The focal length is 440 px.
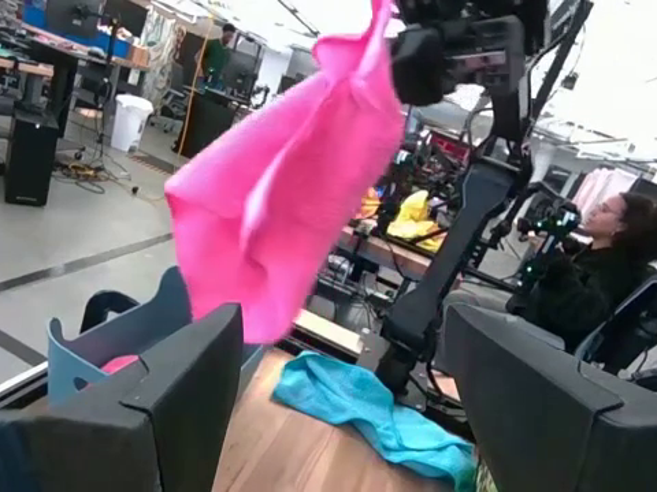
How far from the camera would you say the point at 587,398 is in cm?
6.4

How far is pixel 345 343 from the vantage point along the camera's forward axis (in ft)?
2.739

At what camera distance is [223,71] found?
17.574ft

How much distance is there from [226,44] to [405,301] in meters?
5.398

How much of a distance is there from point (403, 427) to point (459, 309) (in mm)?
606

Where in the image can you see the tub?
[122,340]

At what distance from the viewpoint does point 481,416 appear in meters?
0.089

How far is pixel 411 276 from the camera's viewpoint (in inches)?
69.57

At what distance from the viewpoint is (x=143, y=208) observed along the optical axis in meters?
3.928

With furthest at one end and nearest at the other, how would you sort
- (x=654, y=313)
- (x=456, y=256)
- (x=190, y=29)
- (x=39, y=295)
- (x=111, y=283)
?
(x=190, y=29) > (x=111, y=283) > (x=39, y=295) > (x=654, y=313) > (x=456, y=256)

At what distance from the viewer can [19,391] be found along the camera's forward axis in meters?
0.457

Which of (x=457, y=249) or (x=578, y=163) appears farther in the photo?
(x=578, y=163)

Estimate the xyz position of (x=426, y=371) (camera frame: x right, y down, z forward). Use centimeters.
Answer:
(16.7, 21.5, 76.8)

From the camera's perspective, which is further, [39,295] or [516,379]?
[39,295]

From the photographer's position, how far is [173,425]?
2.42 inches

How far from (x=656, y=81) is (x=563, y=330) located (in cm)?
402.3

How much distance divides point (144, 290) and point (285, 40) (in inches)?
151.61

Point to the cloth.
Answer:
[285, 192]

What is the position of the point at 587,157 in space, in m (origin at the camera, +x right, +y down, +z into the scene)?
(2.755, -0.940, 4.816)
